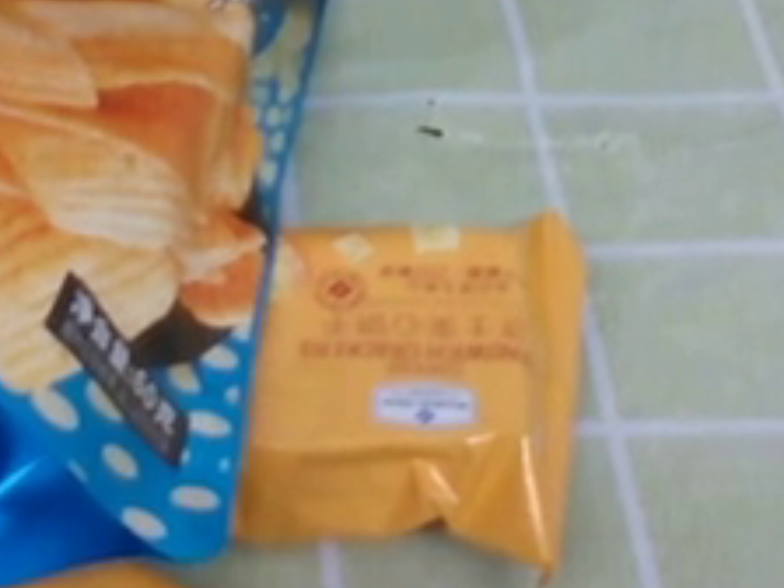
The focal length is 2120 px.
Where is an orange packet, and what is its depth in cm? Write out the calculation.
Pixel: (425, 348)
Edges: (262, 364), (575, 394)
Size in pixels = √((575 - 262)² + (394 - 364)²) = 314 px
Real size ≈ 5.0 cm
Depth = focal length × real size / size in pixels = 2120 × 5.0 / 314 = 33.8 cm
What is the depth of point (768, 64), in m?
0.413
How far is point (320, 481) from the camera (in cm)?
31.3
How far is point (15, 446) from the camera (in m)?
0.288
